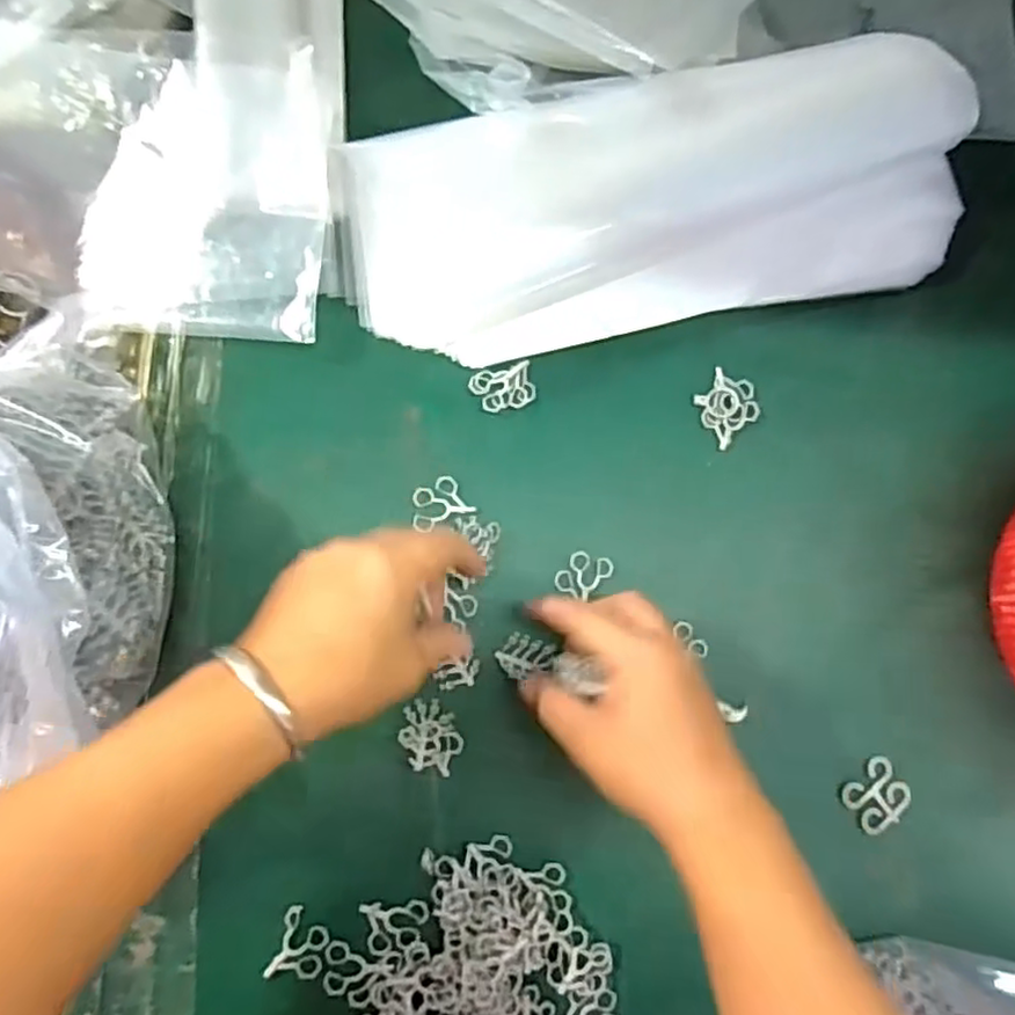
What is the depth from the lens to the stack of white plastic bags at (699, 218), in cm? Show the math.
Edge pixels: (346, 247), (974, 128)
Physical size parallel to the image plane: about 36.4 cm
Size in the image = sqrt((974 - 346)^2 + (247 - 128)^2) = 639 px
Focal length: about 760 px
Depth = focal length * physical size / size in the image = 760 * 36.4 / 639 = 43.3 cm
